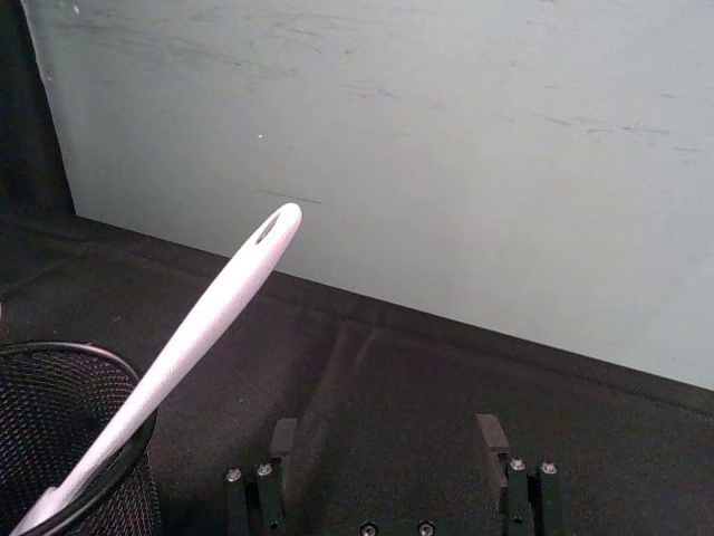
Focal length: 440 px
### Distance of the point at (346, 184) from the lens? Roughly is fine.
Approximately 68 cm.

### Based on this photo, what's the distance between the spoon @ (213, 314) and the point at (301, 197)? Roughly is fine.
My estimate is 61 cm.

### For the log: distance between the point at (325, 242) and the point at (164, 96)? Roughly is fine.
roughly 35 cm

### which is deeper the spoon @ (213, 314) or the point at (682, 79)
Probably the point at (682, 79).

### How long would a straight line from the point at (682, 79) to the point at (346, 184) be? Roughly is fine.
About 43 cm.

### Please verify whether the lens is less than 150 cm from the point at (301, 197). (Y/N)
Y

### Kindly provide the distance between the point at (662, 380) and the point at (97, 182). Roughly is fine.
Somewhere around 91 cm.

